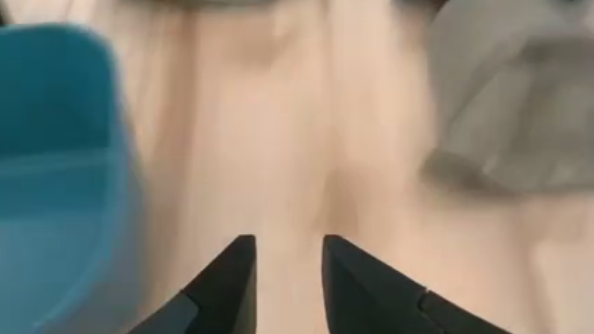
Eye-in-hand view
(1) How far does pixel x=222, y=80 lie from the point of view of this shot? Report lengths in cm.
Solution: About 41 cm.
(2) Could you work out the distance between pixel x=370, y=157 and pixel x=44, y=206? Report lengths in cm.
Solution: About 26 cm.
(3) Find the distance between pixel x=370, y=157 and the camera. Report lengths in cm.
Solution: About 37 cm.
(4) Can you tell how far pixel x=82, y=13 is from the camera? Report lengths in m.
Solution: About 0.44 m.
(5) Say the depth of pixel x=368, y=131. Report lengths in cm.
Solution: About 38 cm.
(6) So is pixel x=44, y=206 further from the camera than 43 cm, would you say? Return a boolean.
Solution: False
